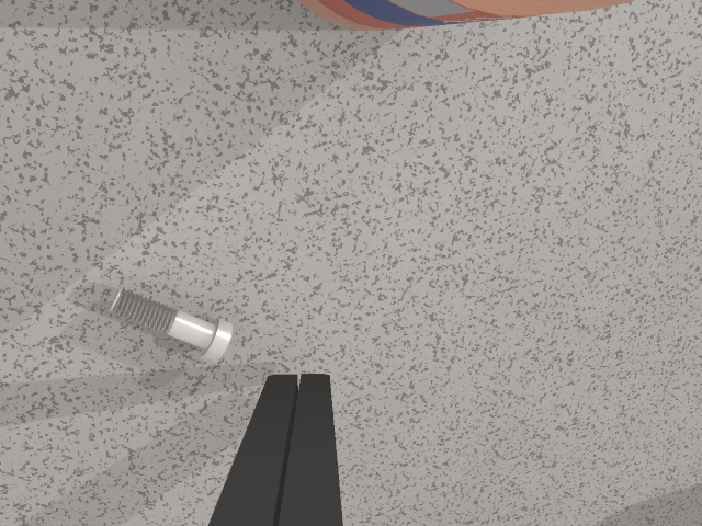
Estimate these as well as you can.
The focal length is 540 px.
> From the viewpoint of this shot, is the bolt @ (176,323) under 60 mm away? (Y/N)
N
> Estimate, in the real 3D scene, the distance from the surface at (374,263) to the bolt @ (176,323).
They're about 4.8 cm apart.
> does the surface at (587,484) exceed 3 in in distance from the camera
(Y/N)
Y
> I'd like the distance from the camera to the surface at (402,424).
The depth is 15.0 cm.
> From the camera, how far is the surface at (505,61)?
It's about 12.0 cm away.
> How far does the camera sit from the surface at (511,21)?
About 11.7 cm.
